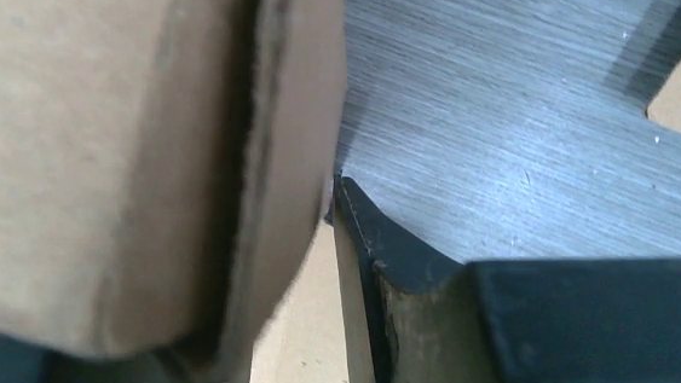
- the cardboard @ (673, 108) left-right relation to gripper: Right.
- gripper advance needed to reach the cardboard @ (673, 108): 3.4 centimeters.
